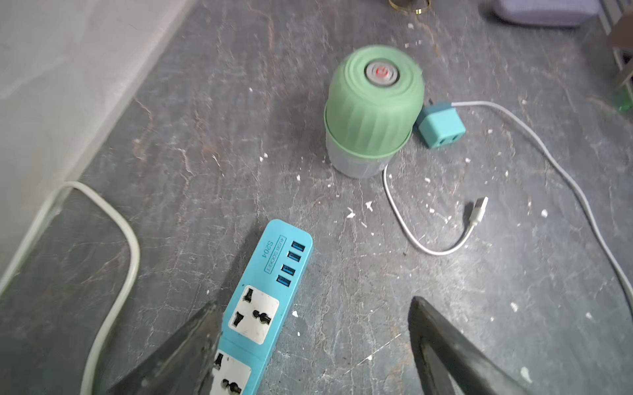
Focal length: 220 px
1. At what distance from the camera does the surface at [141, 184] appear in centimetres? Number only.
26.5
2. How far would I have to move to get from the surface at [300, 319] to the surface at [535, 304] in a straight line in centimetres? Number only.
23.3
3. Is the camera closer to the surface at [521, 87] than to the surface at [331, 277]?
no
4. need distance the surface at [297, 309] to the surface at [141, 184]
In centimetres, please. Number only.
22.9
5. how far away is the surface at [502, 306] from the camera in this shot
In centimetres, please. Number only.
21.9
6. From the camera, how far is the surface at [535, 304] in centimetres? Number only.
22.0
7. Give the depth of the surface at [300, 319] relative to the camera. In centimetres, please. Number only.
21.6
